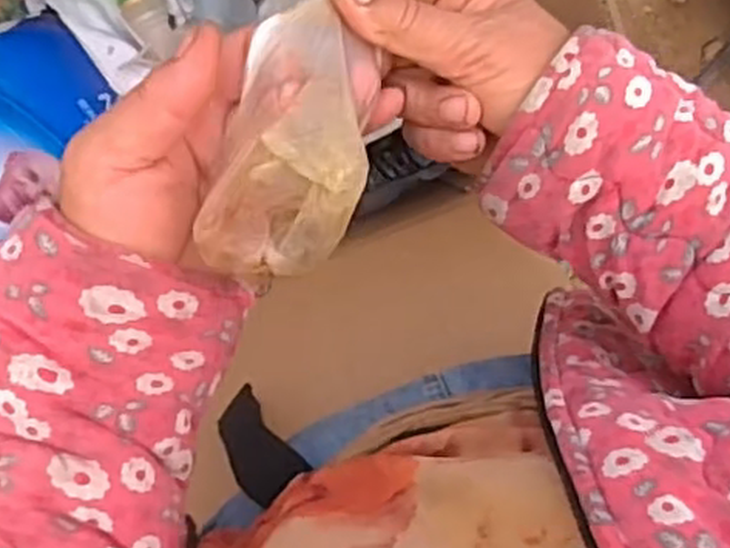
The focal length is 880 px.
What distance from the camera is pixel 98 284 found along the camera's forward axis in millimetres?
310

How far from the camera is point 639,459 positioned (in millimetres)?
285

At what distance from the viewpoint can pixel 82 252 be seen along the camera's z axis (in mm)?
308

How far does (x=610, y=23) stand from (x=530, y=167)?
0.176 metres

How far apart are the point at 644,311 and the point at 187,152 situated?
193 mm

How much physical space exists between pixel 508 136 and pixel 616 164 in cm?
4.2

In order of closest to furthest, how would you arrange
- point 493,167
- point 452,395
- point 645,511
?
1. point 645,511
2. point 493,167
3. point 452,395

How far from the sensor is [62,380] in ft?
1.037

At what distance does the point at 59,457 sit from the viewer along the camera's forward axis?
1.042ft

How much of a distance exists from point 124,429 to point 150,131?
0.353 feet

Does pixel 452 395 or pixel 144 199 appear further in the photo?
pixel 452 395

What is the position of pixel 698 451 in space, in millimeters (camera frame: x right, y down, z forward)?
(108, 57, 286)

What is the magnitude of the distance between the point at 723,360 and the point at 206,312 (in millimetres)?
202

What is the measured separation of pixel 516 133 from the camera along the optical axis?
1.087 feet

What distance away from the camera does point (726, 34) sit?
126.3 cm

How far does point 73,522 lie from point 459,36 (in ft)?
0.733

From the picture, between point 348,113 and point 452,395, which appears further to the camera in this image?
point 452,395

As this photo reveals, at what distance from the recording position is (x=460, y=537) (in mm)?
320

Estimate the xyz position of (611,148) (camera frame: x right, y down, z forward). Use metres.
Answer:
(0.093, -0.047, 0.325)

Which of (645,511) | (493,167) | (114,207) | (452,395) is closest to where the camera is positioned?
(645,511)

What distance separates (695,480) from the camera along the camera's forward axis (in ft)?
0.892

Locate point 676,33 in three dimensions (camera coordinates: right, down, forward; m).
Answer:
(0.467, -0.361, 1.276)

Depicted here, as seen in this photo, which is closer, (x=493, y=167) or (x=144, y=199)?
(x=144, y=199)
